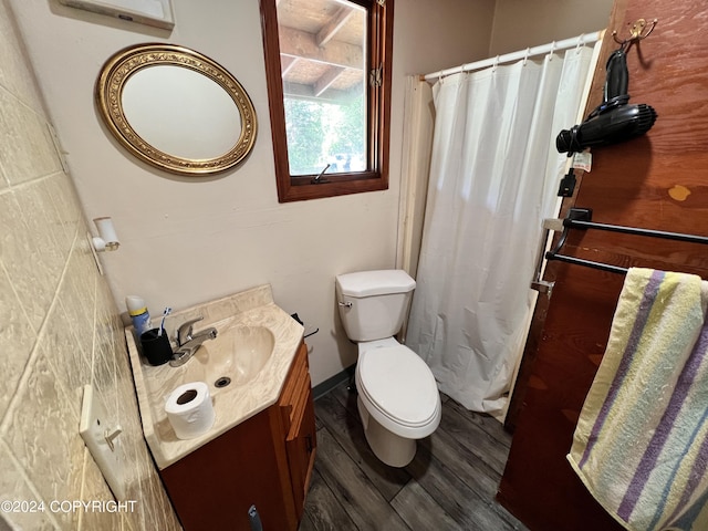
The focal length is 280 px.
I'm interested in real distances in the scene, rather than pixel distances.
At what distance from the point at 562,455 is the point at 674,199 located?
0.85 metres

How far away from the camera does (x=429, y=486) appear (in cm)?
125

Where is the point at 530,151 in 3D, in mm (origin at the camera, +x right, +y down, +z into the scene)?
(763, -495, 1199)

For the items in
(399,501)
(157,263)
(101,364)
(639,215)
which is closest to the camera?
(101,364)

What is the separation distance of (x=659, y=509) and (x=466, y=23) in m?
2.15

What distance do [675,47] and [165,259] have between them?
1512mm

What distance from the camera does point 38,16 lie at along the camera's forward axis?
0.71 m

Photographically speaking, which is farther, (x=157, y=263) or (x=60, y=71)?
(x=157, y=263)

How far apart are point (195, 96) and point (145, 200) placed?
394mm

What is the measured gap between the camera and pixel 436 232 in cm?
161

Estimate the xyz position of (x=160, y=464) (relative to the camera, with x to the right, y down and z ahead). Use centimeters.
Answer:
(-44, 45, 63)

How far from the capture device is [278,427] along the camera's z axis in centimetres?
85

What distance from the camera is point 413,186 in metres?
1.61

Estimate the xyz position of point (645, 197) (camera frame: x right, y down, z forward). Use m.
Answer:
(0.70, -0.16, 0.66)

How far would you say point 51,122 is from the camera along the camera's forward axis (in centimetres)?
75

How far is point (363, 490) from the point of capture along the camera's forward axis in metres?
1.24

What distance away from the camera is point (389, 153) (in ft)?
4.91

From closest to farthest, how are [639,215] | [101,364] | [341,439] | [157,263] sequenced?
[101,364]
[639,215]
[157,263]
[341,439]

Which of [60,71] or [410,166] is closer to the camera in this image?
[60,71]

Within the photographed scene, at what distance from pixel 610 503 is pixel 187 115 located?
174 centimetres

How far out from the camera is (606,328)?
0.76m

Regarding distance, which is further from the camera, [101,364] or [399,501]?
[399,501]

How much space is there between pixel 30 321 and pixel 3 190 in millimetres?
156
